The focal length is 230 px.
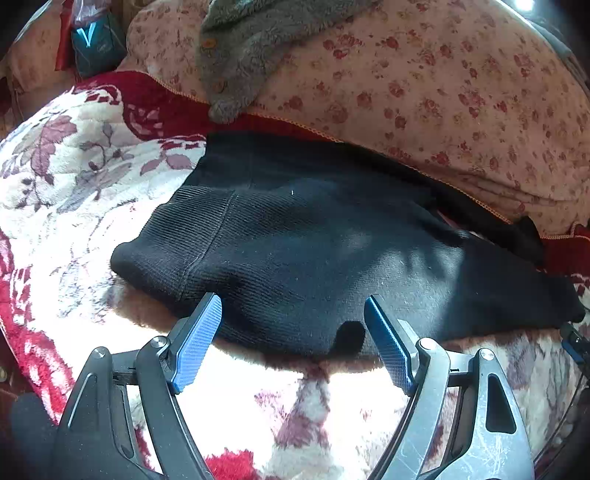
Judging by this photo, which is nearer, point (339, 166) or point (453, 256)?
point (453, 256)

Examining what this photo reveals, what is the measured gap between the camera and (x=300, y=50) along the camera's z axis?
0.294 meters

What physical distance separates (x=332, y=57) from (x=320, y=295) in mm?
382

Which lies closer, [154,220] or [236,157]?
[154,220]

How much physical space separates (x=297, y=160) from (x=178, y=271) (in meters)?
0.187

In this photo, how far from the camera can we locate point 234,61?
283 millimetres

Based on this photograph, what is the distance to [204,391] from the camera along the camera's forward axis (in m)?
0.097

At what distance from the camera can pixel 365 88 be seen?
293 millimetres

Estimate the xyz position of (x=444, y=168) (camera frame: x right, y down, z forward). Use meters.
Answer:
(0.251, -0.120, 0.298)

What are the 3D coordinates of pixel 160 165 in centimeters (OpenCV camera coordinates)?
(-16.5, -9.5, 23.8)

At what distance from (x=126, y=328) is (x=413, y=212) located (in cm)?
25.4

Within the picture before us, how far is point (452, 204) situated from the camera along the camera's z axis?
0.231 metres

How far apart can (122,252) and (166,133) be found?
31.9cm

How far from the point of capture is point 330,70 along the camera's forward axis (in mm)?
296

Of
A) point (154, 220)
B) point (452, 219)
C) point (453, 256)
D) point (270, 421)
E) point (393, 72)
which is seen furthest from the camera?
point (393, 72)

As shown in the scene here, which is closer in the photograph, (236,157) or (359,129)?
(236,157)

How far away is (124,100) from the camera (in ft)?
0.911

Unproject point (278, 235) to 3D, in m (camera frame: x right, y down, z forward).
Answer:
(-0.009, -0.004, 0.149)

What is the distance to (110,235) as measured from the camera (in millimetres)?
153

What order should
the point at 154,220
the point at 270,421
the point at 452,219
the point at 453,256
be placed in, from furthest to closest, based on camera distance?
the point at 452,219 > the point at 453,256 > the point at 154,220 > the point at 270,421

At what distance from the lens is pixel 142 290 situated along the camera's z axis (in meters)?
0.106

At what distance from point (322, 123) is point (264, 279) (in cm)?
30.8

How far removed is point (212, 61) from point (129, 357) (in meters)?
0.462
